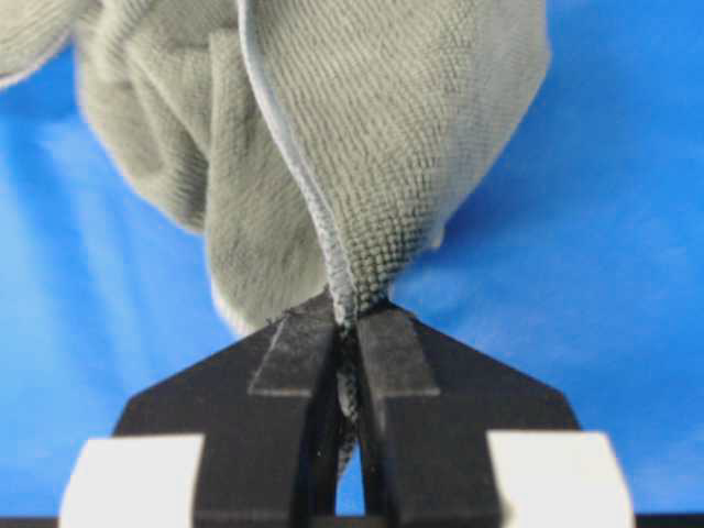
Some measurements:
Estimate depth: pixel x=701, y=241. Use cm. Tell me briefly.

Close to 23.9 centimetres.

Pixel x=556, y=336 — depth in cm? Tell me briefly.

Pixel x=556, y=336 sits about 24.7 centimetres away.

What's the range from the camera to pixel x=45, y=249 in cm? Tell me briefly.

Somewhere near 26.9 centimetres.

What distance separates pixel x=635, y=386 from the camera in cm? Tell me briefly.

Maybe 24.2 centimetres.

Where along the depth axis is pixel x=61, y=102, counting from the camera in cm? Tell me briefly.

I'd say 26.9 centimetres.

